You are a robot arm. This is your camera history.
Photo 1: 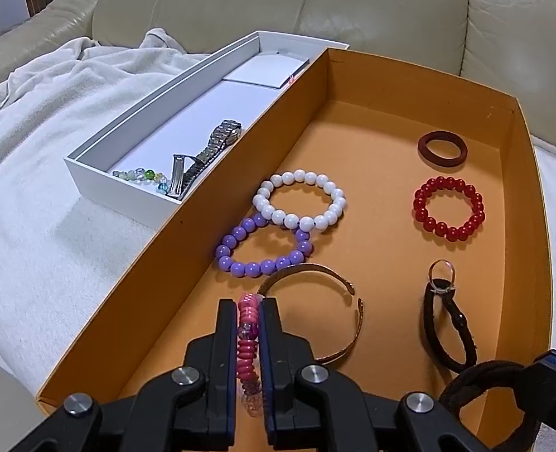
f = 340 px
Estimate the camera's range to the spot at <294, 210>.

9.6 inches

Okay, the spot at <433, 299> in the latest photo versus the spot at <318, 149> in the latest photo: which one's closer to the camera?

The spot at <433, 299> in the latest photo

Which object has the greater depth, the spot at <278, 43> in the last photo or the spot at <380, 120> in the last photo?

The spot at <278, 43> in the last photo

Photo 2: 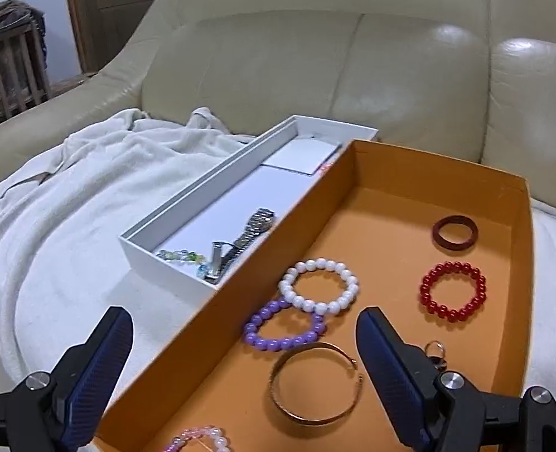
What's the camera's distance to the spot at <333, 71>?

20.0 inches

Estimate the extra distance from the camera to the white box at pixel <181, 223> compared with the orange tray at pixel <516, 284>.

5.1 inches

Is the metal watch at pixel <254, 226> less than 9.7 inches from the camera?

No

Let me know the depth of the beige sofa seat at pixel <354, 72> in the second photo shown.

19.5 inches

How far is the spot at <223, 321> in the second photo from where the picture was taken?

9.1 inches

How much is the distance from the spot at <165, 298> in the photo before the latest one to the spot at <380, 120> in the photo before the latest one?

10.3 inches

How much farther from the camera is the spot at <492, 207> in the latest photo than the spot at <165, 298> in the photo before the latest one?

5.2 inches

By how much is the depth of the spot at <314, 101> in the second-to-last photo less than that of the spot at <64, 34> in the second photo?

64.4 inches

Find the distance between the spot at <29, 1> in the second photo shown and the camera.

61.5 inches

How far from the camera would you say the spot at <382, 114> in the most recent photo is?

18.6 inches

